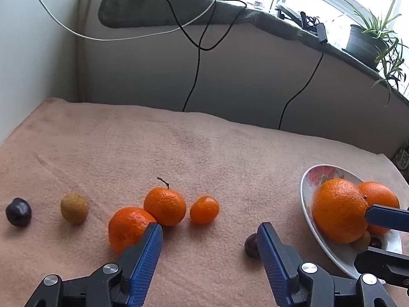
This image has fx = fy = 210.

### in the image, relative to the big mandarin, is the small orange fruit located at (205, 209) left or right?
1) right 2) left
2

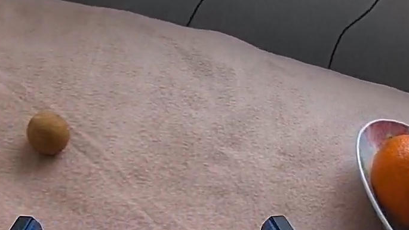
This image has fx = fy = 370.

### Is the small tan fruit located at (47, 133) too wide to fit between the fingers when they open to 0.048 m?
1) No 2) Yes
1

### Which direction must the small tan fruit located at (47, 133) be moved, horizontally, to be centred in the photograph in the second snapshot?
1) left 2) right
2

